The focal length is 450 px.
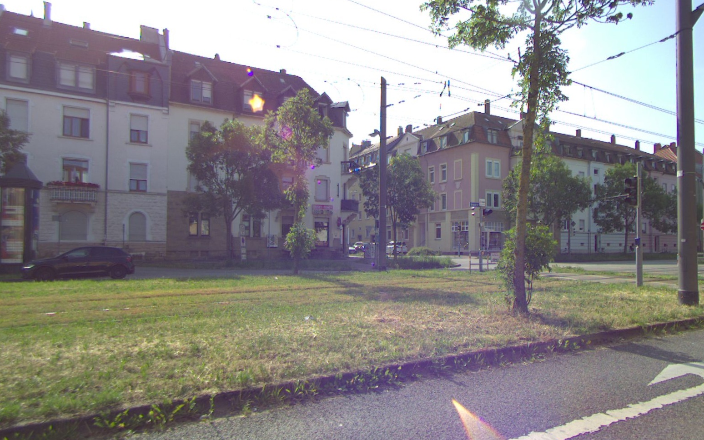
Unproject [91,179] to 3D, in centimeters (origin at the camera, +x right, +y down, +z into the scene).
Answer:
(-1799, -269, 3107)

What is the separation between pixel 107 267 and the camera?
61.5ft

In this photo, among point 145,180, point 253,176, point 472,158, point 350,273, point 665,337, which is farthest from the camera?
point 472,158

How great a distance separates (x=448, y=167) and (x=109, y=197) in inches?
1433

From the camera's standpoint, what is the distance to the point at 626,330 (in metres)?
6.82

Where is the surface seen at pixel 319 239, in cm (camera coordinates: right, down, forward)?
(-302, 174, 4114)

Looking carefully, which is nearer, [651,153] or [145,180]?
[145,180]

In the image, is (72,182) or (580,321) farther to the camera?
(72,182)

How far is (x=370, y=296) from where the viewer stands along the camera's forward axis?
403 inches

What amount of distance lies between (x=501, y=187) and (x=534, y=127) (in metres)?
47.5

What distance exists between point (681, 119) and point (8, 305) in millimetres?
13942

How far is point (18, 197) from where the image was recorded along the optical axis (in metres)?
21.1

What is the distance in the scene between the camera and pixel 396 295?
390 inches

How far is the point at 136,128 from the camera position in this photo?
33.7m

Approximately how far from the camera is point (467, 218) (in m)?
50.9

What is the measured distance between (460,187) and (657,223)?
95.7 ft

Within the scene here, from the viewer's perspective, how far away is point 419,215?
193 feet

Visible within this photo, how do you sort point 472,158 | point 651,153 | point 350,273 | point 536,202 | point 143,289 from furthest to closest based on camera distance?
point 651,153, point 472,158, point 536,202, point 350,273, point 143,289

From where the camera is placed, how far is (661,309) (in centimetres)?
787

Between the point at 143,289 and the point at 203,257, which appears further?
the point at 203,257

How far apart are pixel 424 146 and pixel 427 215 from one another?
28.9 ft

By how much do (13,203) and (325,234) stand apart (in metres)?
29.2

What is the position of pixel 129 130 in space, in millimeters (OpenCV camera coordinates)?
(-16615, -6387, 33677)
